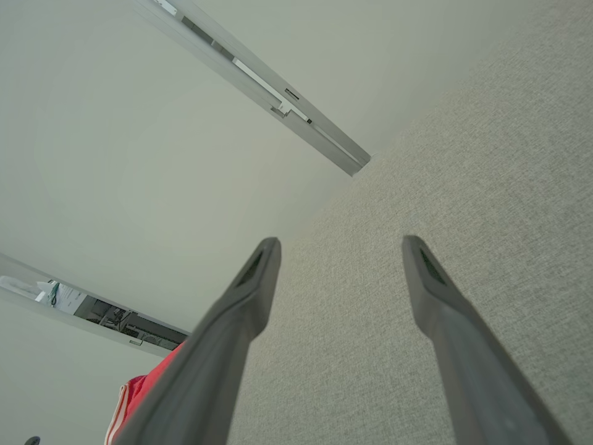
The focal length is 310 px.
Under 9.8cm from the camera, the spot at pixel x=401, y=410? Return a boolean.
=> false
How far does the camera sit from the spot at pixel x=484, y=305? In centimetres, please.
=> 17.7cm from the camera.
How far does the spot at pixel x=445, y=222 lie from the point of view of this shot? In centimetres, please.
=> It's 23.7cm away.
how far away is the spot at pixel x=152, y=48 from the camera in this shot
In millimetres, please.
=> Roughly 675mm from the viewpoint.
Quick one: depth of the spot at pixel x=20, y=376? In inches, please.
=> It's about 32.2in away.
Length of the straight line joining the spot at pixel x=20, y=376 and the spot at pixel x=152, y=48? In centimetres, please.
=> About 87.0cm.
